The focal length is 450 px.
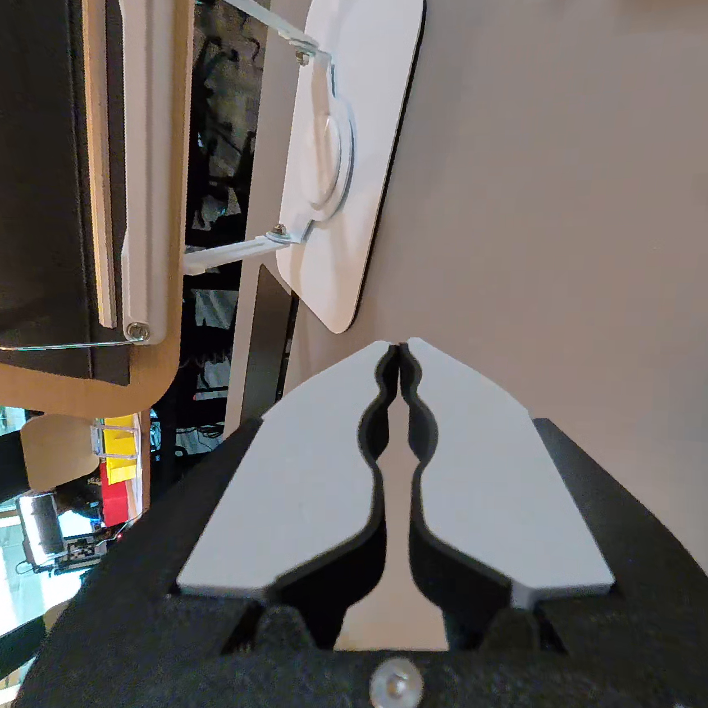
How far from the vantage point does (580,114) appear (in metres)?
0.17

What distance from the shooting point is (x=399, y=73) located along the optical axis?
276 mm

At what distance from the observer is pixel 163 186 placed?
23.2cm

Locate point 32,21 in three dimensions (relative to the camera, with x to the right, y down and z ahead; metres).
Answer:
(-0.127, -0.134, 0.209)

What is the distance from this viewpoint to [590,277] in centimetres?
17.2

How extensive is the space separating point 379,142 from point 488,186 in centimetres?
10.5

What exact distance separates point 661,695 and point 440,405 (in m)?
0.06

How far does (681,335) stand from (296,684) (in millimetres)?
157

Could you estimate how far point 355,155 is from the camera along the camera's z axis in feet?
1.06

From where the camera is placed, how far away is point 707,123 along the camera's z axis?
0.445 feet

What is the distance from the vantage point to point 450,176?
9.60 inches

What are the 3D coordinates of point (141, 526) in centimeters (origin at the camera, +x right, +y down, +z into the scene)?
(-3.3, 2.8, 7.6)

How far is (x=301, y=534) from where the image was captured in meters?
0.07

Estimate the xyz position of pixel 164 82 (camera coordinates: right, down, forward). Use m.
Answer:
(-0.079, -0.117, 0.215)

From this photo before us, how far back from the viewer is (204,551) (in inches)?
2.77
